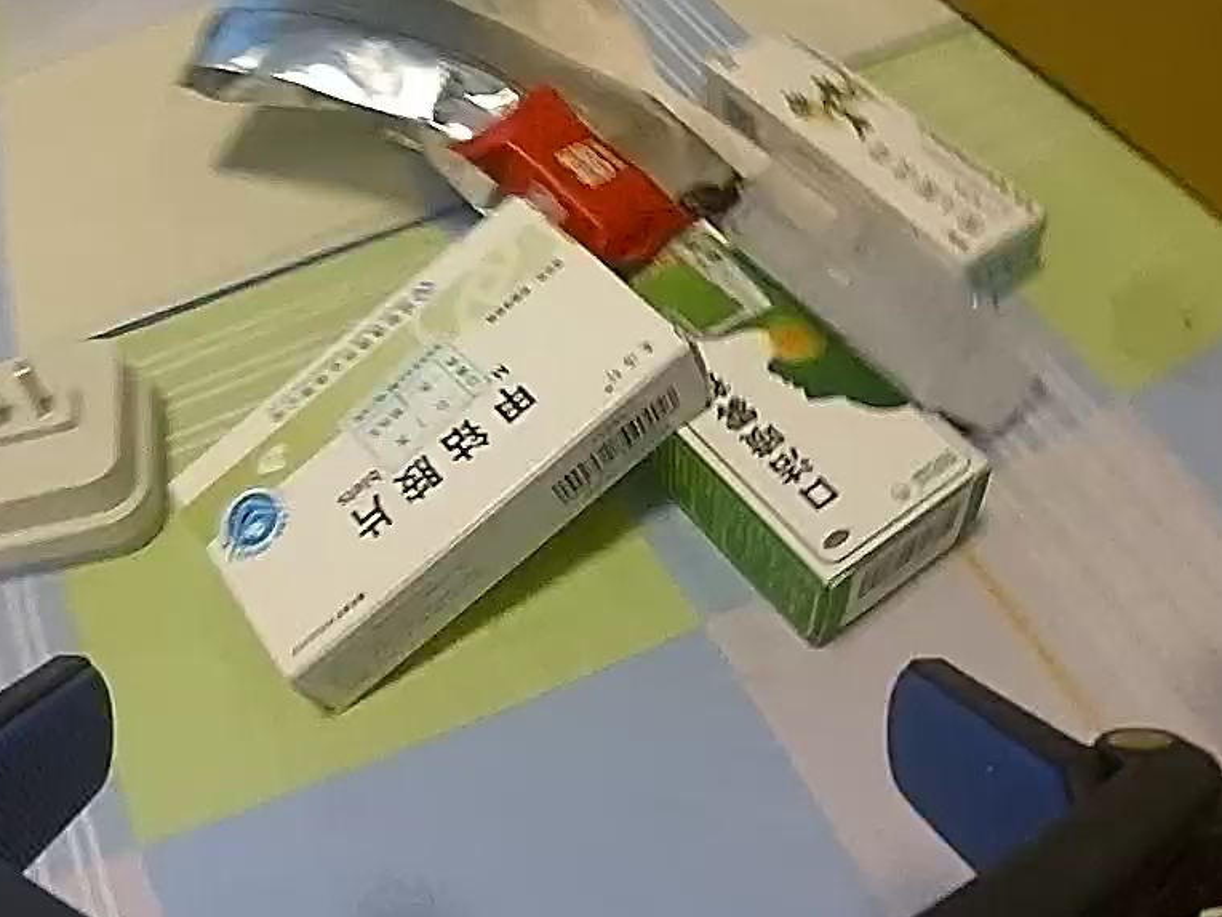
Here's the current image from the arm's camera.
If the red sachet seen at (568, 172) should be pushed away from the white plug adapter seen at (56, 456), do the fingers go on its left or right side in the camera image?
left
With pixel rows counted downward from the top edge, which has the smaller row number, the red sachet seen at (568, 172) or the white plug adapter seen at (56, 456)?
the red sachet
